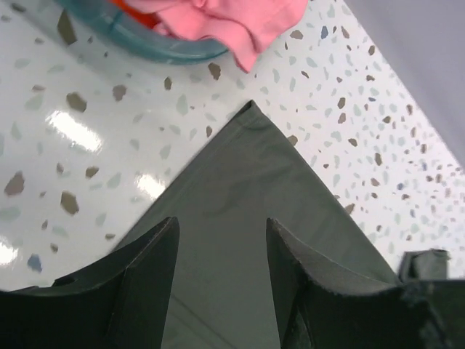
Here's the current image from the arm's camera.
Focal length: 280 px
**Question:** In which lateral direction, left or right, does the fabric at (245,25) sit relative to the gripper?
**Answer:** right

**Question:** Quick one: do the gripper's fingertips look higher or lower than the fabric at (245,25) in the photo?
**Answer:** lower

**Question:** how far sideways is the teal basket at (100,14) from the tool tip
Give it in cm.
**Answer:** left: 8.8 cm

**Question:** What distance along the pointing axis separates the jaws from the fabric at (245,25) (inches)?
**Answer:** 6.6 in

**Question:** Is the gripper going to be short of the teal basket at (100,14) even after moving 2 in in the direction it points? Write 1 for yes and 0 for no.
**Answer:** 1

